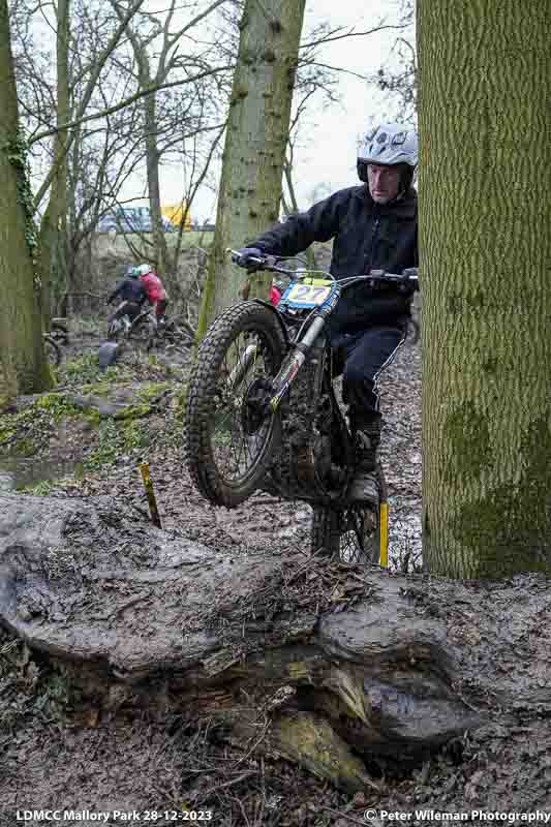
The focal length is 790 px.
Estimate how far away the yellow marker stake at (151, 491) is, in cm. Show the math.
Endpoints: (142, 461), (157, 527)
True size ≈ 36.2 cm
Size in pixels = √((157 − 142)² + (527 − 461)²) = 68 px
Distance from the camera = focal length × true size ÷ size in pixels = 790 × 36.2 ÷ 68 = 420.6 cm
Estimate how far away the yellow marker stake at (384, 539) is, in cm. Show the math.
Endpoints: (384, 502), (383, 568)
True size ≈ 36.2 cm
Size in pixels = √((384 − 383)² + (568 − 502)²) = 66 px
Distance from the camera = focal length × true size ÷ size in pixels = 790 × 36.2 ÷ 66 = 433.3 cm
